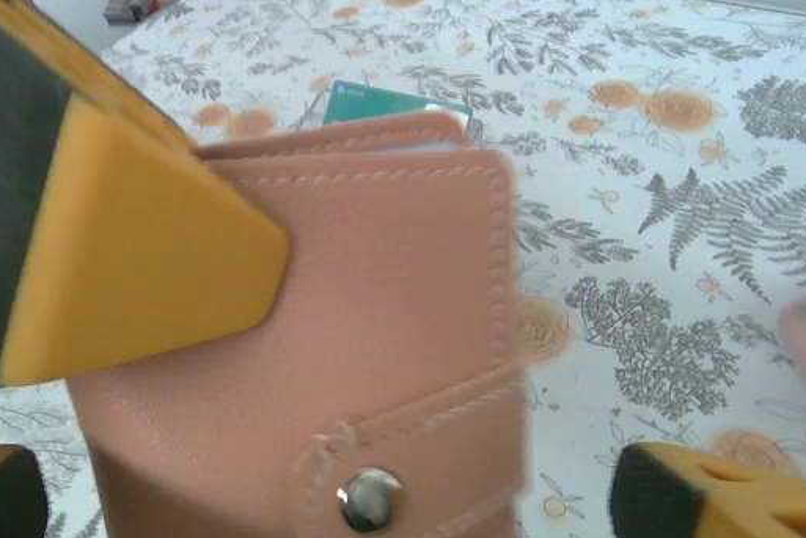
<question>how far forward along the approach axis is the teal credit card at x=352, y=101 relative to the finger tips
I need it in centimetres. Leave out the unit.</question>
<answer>28.9</answer>
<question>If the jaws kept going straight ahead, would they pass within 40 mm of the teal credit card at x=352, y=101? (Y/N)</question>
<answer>Y</answer>
